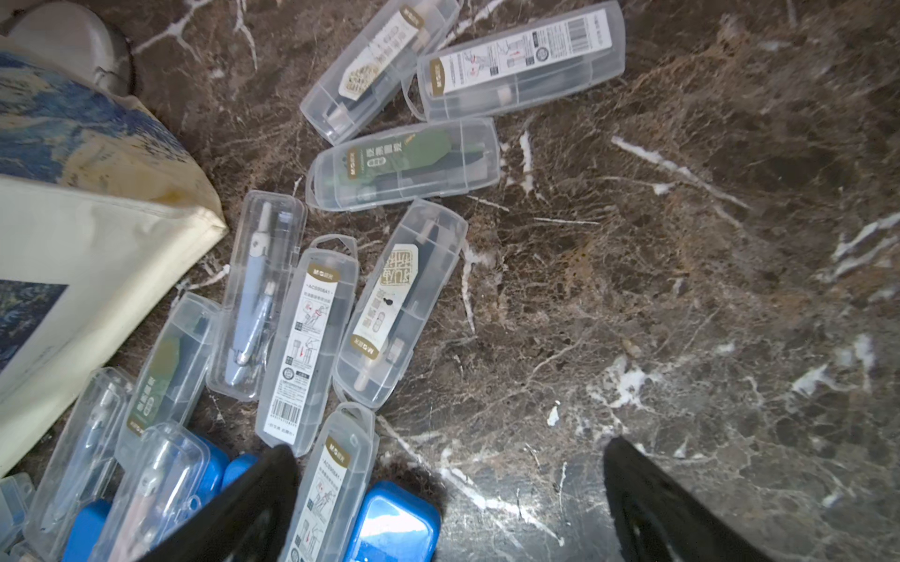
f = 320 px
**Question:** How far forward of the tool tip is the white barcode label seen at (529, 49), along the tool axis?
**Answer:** About 170 mm.

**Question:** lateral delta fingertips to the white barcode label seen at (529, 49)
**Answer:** Right: 48 mm.

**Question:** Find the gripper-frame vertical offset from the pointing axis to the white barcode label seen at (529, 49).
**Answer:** Up: 119 mm.

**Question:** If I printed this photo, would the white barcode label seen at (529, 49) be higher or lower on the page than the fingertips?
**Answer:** Higher.

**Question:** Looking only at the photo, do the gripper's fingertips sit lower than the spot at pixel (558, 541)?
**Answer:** No.

